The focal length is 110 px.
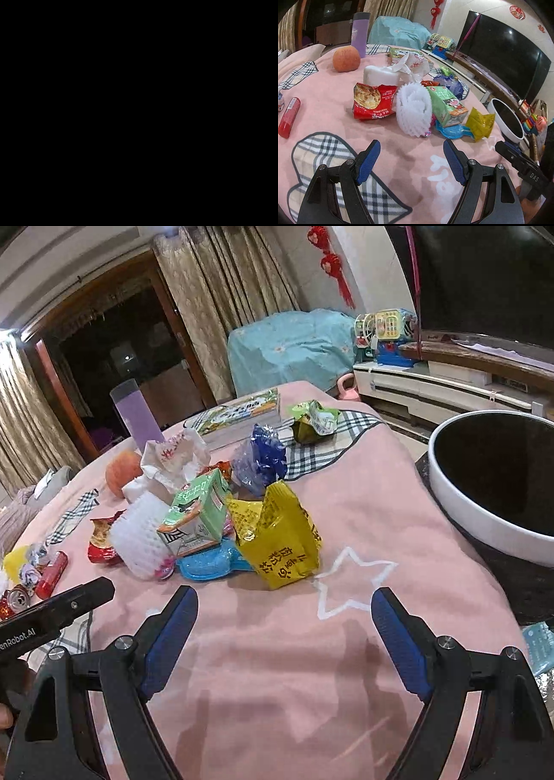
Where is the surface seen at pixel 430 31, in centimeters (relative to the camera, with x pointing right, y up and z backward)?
(35.8, 146.1, -146.7)

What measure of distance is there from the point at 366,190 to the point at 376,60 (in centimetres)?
38.9

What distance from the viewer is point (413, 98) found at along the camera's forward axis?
15.1cm

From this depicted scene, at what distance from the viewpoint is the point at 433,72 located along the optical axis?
0.379 metres

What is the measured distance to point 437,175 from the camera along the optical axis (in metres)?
0.129

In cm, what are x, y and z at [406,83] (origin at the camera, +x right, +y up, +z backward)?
(-0.9, 6.3, -21.9)

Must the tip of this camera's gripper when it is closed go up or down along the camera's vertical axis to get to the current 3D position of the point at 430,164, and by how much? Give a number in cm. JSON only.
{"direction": "down", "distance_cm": 3.9}

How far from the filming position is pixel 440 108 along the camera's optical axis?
18.0cm

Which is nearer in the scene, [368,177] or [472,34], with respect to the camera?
[368,177]

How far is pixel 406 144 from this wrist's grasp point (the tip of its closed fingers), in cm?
2.8

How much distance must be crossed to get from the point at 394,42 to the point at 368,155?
61.80 inches

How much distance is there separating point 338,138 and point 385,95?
102mm

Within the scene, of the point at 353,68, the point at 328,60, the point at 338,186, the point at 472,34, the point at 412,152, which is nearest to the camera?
the point at 338,186

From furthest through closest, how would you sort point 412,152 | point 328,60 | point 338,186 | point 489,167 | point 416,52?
point 416,52 → point 328,60 → point 412,152 → point 338,186 → point 489,167

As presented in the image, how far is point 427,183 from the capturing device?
0.118 m

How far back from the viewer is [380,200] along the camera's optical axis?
0.089 meters

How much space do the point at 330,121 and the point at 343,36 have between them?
12.093 ft

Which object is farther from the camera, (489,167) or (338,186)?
(338,186)

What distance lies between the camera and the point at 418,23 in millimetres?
1539

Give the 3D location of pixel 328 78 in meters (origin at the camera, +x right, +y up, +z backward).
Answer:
(-0.233, 0.099, -0.220)

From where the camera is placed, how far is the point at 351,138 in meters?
0.138

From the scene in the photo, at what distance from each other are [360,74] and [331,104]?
13.4 centimetres

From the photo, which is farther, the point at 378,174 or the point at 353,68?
the point at 353,68

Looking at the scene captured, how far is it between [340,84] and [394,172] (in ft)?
0.760

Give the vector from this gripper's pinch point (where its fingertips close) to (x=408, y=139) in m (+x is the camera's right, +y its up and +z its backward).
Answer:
(-0.004, -0.006, -0.031)

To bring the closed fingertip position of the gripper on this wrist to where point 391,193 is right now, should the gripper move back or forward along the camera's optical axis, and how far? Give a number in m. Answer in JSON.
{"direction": "back", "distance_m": 0.034}

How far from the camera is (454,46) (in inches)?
48.62
